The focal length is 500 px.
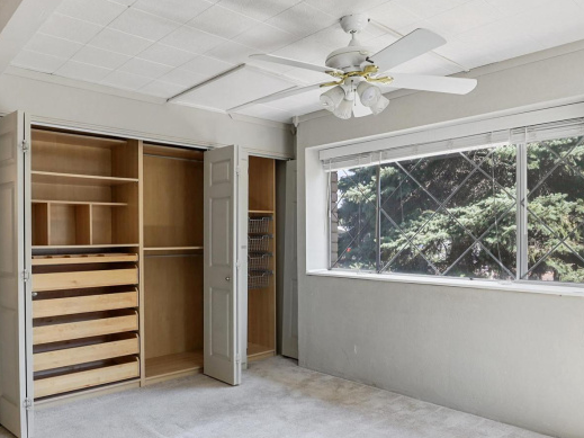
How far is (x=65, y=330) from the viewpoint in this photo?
3.77 metres

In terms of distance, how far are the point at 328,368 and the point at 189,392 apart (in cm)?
128

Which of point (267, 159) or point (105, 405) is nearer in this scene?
point (105, 405)

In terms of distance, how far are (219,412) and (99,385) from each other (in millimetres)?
1077

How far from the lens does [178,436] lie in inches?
123

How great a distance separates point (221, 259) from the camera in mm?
4315

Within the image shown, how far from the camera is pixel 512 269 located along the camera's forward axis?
360cm

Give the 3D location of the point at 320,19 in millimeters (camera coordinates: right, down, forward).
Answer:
(149, -1061, 2742)

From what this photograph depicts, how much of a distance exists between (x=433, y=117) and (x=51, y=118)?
9.27 feet

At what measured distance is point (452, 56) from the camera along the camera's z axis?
11.0 ft

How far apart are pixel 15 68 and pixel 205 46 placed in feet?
4.68

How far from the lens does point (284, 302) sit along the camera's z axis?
5.19 metres

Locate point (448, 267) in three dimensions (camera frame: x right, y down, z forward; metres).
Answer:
(1.24, 0.39, 3.98)

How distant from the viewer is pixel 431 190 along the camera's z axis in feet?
13.5

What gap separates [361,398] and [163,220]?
2.48 metres

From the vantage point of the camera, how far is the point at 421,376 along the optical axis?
3.81m

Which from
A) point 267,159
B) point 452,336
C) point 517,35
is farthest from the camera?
point 267,159

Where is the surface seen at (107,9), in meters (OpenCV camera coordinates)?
(-0.95, -1.08, 2.63)

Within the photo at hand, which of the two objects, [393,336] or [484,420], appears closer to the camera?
[484,420]

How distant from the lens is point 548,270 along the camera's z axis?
3.43m

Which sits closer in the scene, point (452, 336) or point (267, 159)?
point (452, 336)

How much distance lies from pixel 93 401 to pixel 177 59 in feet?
8.49

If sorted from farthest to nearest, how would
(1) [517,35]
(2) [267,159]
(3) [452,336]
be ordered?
(2) [267,159], (3) [452,336], (1) [517,35]
